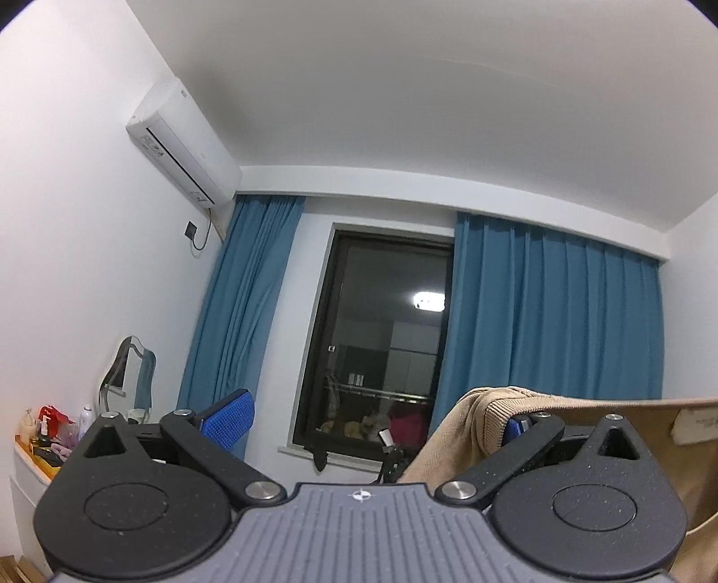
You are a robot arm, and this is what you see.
Tell me how far into the scene the point at 624,328 sits, measured from the camera.
A: 1.63 m
B: 2.73 m
A

Tell me how far into the scene the point at 359,131 sits, measured from the camera.
A: 1.58 m
B: 2.42 m
A

Tell me how far into the scene the point at 242,295 sits, measured from the camera.
A: 5.08 m
B: 3.14 m
C: 1.94 m
C

Tell me how far into the scene the point at 321,242 sits, measured from the camera.
A: 0.20 m
B: 0.97 m
C: 2.10 m
D: 0.45 m
C

Tell me how far into the scene the point at 343,260 sits, measured from the camera.
A: 2.19 m
B: 4.47 m
A

Tell me how far into the scene the point at 234,306 sits, measured from the camera.
A: 1.37 m
B: 0.68 m
C: 0.96 m
D: 1.94 m
D

Give me the range from the camera to the point at 359,142.
A: 0.95 m
B: 1.68 m
B

